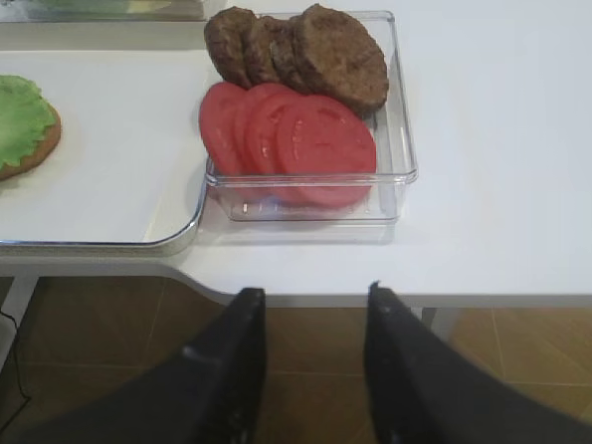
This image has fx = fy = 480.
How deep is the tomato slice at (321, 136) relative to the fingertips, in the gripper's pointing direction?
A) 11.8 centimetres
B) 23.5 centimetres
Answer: B
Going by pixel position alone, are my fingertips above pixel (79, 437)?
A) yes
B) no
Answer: A
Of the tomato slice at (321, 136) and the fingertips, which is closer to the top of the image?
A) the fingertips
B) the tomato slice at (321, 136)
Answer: B
